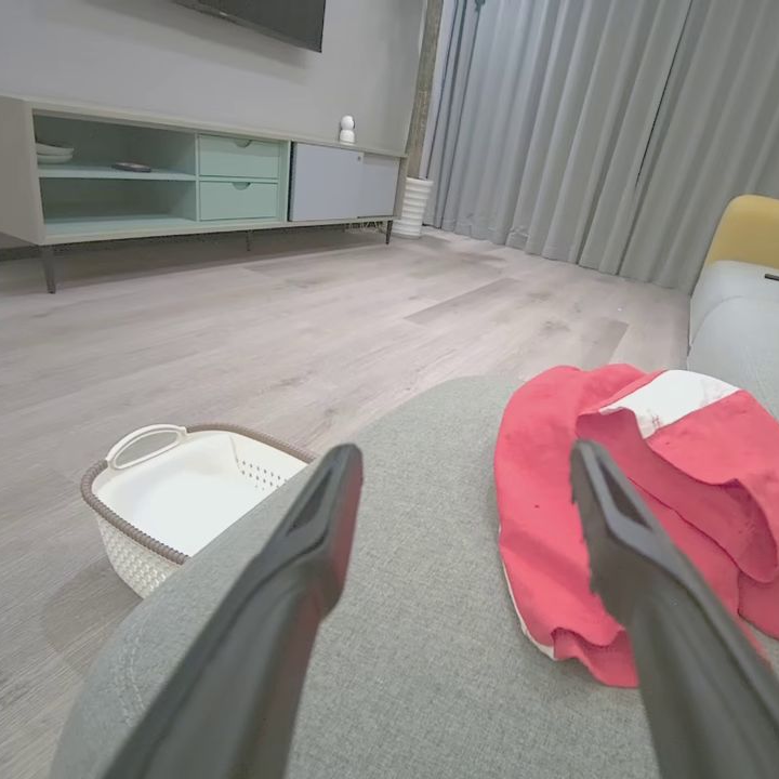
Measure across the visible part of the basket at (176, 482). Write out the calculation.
Real span ≈ 25.5 cm
Edges: (103, 543), (244, 427)
Span in the image = sqrt((244 - 103)^2 + (543 - 427)^2) = 183 px
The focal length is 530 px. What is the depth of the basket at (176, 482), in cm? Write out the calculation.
Depth = focal length * real span / span in the image = 530 * 25.5 / 183 = 73.9 cm
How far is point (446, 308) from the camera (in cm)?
213.7
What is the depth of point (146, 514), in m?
0.690
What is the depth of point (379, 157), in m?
2.723
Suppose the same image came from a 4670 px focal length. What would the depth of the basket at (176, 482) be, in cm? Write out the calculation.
Depth = focal length * real span / span in the image = 4670 * 25.5 / 183 = 650.7 cm
